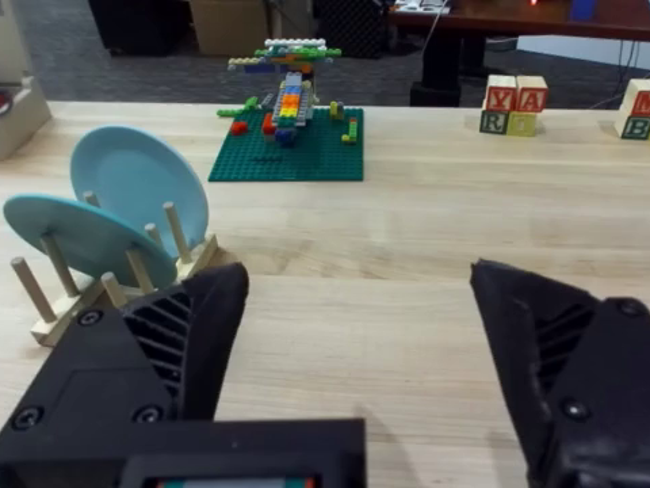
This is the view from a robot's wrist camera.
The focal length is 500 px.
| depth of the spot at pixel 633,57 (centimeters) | 256.3 |
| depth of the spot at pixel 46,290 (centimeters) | 41.1 |
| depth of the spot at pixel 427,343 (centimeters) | 34.8 |
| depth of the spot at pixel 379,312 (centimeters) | 37.2 |
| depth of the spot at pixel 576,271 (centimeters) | 39.1 |
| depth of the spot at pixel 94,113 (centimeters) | 65.5 |
